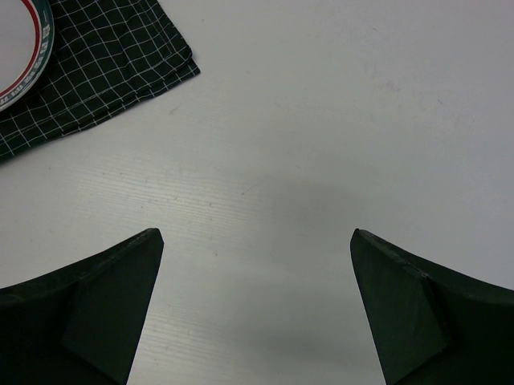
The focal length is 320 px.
(1) Relative to the cloth at pixel (120, 54), is the camera's pointing error a leftward one?
Solution: no
(2) Would rotating the camera to the left push the plate at pixel (27, 31) further from the centre of view?
Solution: no
